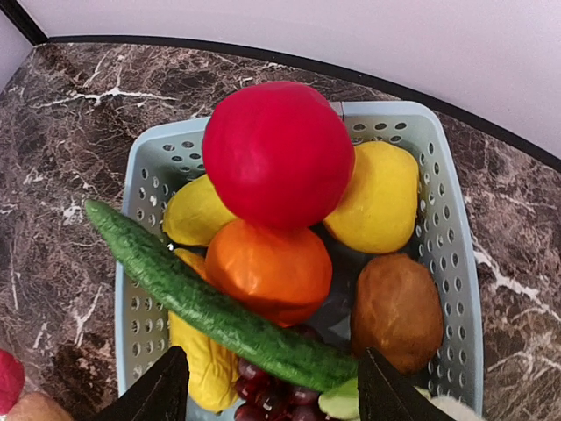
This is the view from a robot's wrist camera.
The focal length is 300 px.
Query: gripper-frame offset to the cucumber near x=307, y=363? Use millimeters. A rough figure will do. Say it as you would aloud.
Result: Seventeen millimetres to the right, forty-two millimetres down, thirty millimetres forward.
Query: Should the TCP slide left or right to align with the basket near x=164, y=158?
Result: Left.
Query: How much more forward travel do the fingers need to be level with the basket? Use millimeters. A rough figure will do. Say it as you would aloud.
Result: One hundred forty-five millimetres.
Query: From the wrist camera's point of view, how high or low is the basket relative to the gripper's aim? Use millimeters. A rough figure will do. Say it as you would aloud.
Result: Thirty-one millimetres up.
